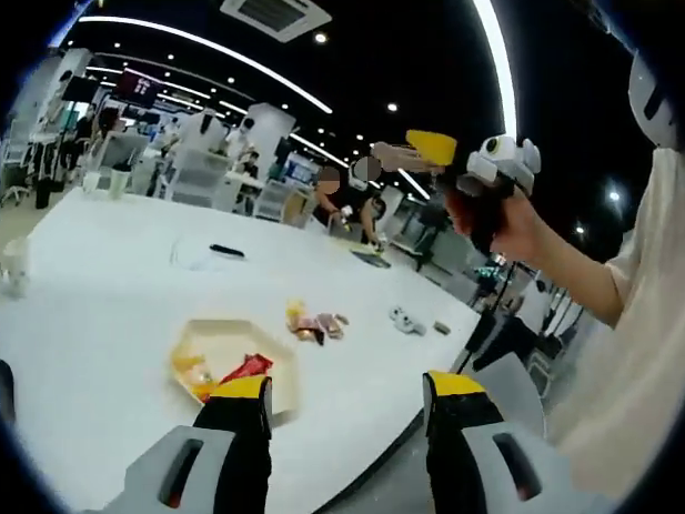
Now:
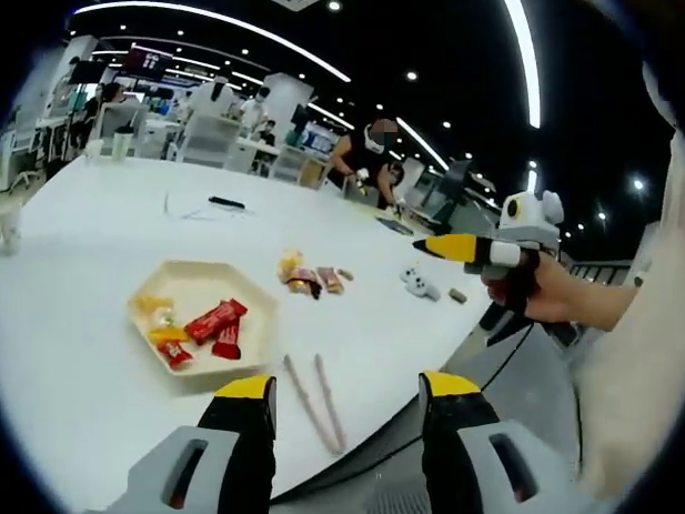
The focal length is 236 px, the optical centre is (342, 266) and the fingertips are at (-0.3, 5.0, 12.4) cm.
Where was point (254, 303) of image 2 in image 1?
[274, 356]
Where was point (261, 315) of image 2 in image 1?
[281, 367]
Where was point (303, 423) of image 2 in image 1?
[316, 455]
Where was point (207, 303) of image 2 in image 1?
[234, 358]
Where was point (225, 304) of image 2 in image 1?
[253, 359]
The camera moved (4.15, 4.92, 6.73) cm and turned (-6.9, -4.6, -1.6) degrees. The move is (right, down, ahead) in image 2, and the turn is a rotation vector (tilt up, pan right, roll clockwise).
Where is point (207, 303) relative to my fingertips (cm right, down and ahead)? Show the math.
Match in image 1: (234, 358)
Lens distortion: noticeable, but triangulation still works here
With the camera's turn undone = (234, 358) rotated by (6.9, 4.6, 1.6) degrees = (258, 322)
Parallax in x = 258 - 207 = 51 px
Pixels from centre = 258 - 342 = -84 px
Depth = (focal length * move right - pixels from centre * move ahead) / parallax = (236 * 4.15 - (-84) * 6.73) / 51 = (979.4 - (-565.32)) / 51 = 1544.72 / 51 = 30.3 cm
Right of the camera ≈ -19.9 cm
Down from the camera ≈ 5.4 cm
Offset = (right, down, depth) - fingertips = (-19.9, 5.4, 30.3) - (-0.3, 5.0, 12.4) = (-19.6, 0.4, 17.9) cm
Between the fingers? no
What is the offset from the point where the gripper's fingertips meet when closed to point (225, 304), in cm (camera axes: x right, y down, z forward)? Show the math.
Match in image 1: (253, 359)
Lens distortion: noticeable, but triangulation still works here
With the camera's turn undone = (253, 359) rotated by (6.9, 4.6, 1.6) degrees = (275, 323)
Parallax in x = 275 - 225 = 50 px
Pixels from centre = 275 - 342 = -67 px
Depth = (focal length * move right - pixels from centre * move ahead) / parallax = (236 * 4.15 - (-67) * 6.73) / 50 = (979.4 - (-450.91)) / 50 = 1430.31 / 50 = 28.6 cm
Right of the camera ≈ -15.6 cm
Down from the camera ≈ 5.1 cm
Offset = (right, down, depth) - fingertips = (-15.6, 5.1, 28.6) - (-0.3, 5.0, 12.4) = (-15.3, 0.1, 16.2) cm
Between the fingers? no
